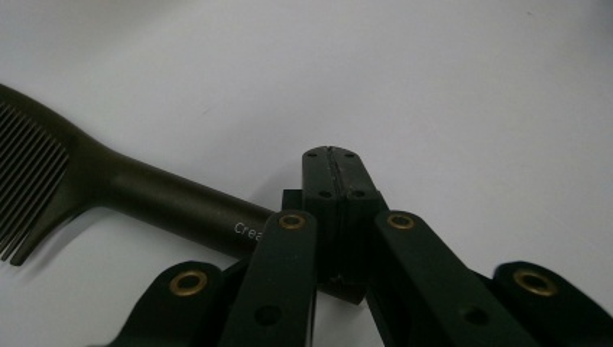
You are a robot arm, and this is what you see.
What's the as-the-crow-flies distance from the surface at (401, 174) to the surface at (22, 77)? About 0.162 metres.
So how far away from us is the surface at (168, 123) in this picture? About 0.129 metres.
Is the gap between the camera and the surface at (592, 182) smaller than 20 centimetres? Yes.
